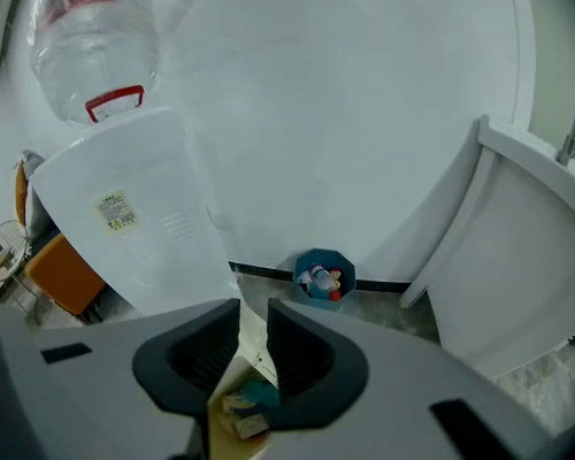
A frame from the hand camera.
Which has more distance from the camera: the small blue bin @ <322, 276> or pixel <211, 286>?
Farther: the small blue bin @ <322, 276>
Pixel <158, 216> and pixel <223, 116>: which is further from the camera?
Pixel <223, 116>, by depth.
Give me the depth of pixel <290, 178>.
Looks like 52.8 cm.
The small blue bin @ <322, 276> is how far from pixel <237, 248>?
About 41.6 cm.
please estimate depth for pixel <392, 114>
Roughly 35.3 cm.
